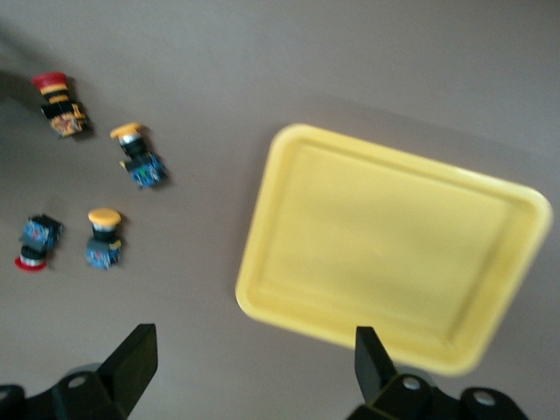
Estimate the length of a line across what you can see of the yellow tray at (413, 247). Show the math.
Physical size ≈ 33.9 cm
Edge pixels: (253, 214), (516, 289)
Size in the image = √((516 - 253)² + (289 - 214)²) = 273 px
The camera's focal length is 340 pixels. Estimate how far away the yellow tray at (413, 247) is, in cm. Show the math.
Depth = focal length × physical size / size in the image = 340 × 33.9 / 273 = 42.2 cm
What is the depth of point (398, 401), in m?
0.097
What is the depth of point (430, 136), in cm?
40.3
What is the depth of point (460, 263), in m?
0.439
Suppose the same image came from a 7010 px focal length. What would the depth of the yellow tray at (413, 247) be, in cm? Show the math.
Depth = focal length × physical size / size in the image = 7010 × 33.9 / 273 = 870.5 cm
